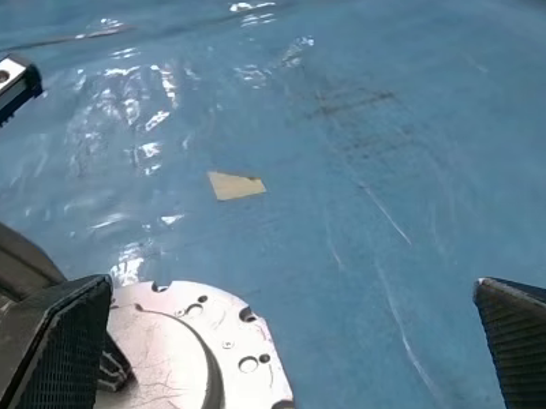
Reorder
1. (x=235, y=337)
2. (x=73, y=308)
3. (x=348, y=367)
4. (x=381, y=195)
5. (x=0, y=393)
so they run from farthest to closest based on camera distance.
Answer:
(x=381, y=195), (x=348, y=367), (x=235, y=337), (x=73, y=308), (x=0, y=393)

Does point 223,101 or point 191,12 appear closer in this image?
point 223,101

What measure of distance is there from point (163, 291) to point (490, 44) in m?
0.315

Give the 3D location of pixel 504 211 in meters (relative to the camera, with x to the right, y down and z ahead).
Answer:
(0.102, 0.004, 0.247)

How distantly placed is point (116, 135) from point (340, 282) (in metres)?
0.187

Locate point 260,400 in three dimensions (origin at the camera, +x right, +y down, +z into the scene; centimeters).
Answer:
(-0.3, 5.2, 14.0)

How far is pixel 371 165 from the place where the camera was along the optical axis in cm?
28.3

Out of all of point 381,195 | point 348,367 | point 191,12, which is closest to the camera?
point 348,367

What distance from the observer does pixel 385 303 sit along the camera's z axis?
0.209 metres

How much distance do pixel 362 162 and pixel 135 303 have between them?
158 millimetres

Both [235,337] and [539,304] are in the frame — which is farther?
[235,337]

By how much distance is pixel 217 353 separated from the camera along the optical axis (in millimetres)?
153

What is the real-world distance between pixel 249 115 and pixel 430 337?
0.624 ft

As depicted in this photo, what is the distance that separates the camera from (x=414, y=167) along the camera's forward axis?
279mm

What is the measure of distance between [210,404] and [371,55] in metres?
0.312

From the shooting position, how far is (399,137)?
0.997 feet

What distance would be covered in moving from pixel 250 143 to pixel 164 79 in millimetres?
120

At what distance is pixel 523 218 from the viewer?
24.3 centimetres

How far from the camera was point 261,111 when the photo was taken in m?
0.342

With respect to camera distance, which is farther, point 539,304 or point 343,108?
point 343,108

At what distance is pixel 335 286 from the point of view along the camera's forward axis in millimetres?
218

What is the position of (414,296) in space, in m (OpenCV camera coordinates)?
(0.054, 0.036, 0.211)

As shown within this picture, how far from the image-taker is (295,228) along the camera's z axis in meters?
0.248
